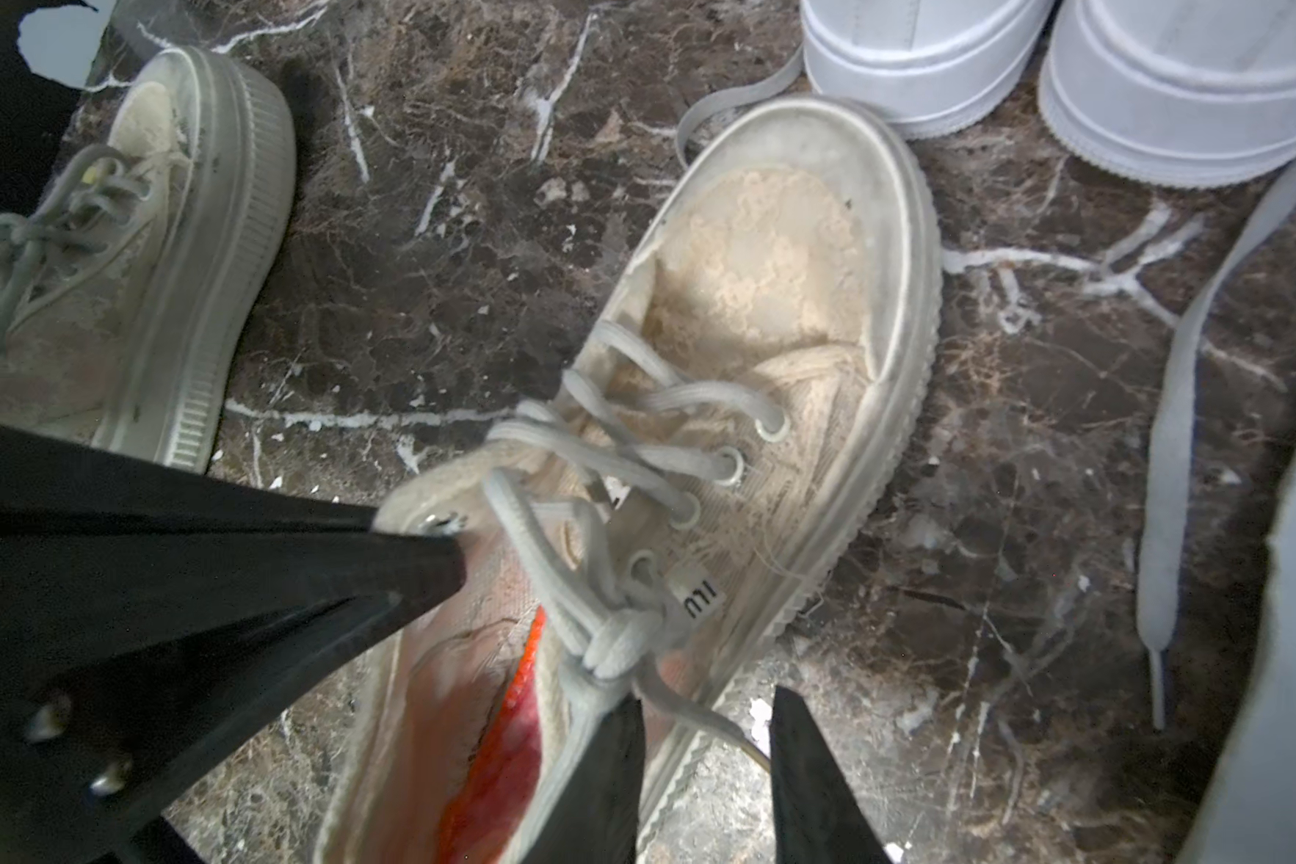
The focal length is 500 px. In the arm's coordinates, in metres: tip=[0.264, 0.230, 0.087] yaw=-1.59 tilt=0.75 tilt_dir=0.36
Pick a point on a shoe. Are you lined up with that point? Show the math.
Shoe: pixel (134, 269)
Spot straight below the gripper: (735, 684)
Error right in the picture ≈ -0.294 m
Error up in the picture ≈ 0.151 m
Picture right, in the arm's axes = (cos(yaw), sin(yaw)) = (cos(-1.59), sin(-1.59)) = (-0.019, -1.000)
Picture up, in the arm's axes = (-sin(yaw), cos(yaw)) = (1.000, -0.019)
Move = error right × picture right + error up × picture up = -0.294 × (-0.019, -1.000) + 0.151 × (1.000, -0.019) = (0.157, 0.291) m
Target = tip + move = (0.264, 0.230) + (0.157, 0.291) = (0.421, 0.521) m
Length of the move = √(0.157² + 0.291²) = 0.331 m
Lined up (within 0.02 m)? 0.331 ≥ 0.02, so no
